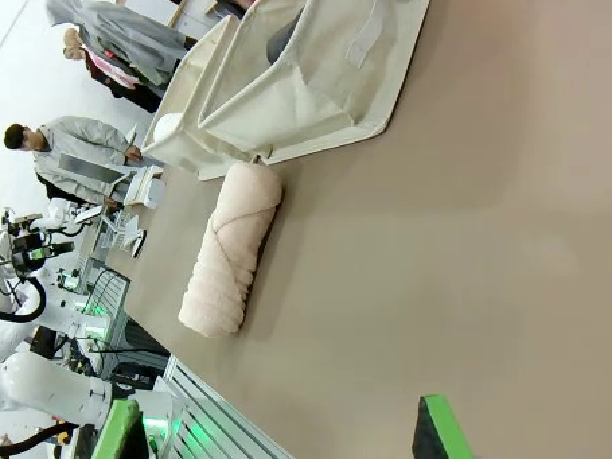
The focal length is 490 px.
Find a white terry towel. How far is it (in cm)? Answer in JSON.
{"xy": [215, 296], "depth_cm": 56.2}
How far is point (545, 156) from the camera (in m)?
0.30
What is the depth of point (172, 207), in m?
1.08
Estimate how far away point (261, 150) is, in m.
0.65
